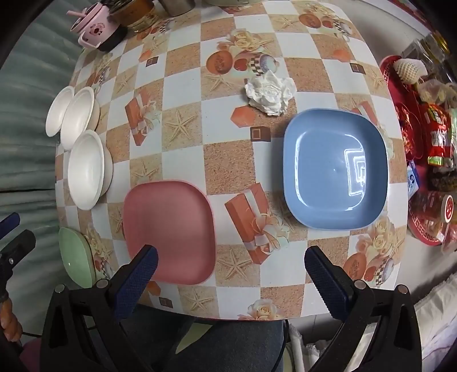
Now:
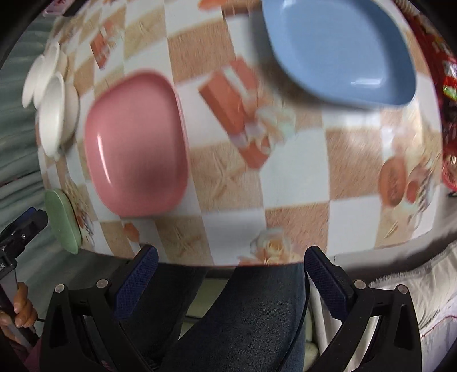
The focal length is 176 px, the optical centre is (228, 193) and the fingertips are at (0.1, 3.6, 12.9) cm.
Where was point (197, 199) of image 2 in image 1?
[215, 276]
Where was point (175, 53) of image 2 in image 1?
[209, 161]
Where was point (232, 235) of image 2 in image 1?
[236, 301]
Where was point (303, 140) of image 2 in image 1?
[292, 246]
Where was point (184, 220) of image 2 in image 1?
[202, 288]
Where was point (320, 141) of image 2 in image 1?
[303, 247]
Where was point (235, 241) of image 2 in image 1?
[237, 305]
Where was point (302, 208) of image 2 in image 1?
[286, 287]
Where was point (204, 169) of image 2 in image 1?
[222, 259]
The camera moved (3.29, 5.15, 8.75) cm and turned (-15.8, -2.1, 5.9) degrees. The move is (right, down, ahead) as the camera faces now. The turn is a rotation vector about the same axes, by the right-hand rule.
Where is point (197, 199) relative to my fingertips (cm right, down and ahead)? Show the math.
Same point in image 1: (215, 276)
Lens distortion: small
With the camera's turn undone = (215, 276) rotated by (15.8, 2.1, -5.9) degrees = (228, 223)
Parallax in x = 228 - 197 = 31 px
Pixels from centre = 228 - 228 = 0 px
Depth = (focal length * move right - pixels from centre * move ahead) / parallax = (176 * 3.29 - 0 * 8.75) / 31 = (579.04 - 0) / 31 = 579.04 / 31 = 18.7 cm
Right of the camera = (x - centre x) * depth / focal length = (197 - 228) * 18.7 / 176 = -3.3 cm
Down from the camera = (y - centre y) * depth / focal length = (199 - 193) * 18.7 / 176 = 0.6 cm
From the fingertips = (right, down, depth) - fingertips = (-3.3, 0.6, 18.7) - (0.1, 3.6, 12.9) = (-3.4, -3.0, 5.8) cm
Would closing now pinch that exact spot? no
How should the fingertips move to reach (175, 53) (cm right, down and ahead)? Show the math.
Same point in image 1: (209, 161)
Lens distortion: too large to triangulate
Depth: about 13.8 cm
Right of the camera: about -5.7 cm
Down from the camera: about -15.1 cm
From the fingertips = (right, down, depth) - fingertips = (-5.7, -15.1, 13.8) - (0.1, 3.6, 12.9) = (-5.8, -18.7, 0.9) cm
Would closing now pinch that exact spot? no
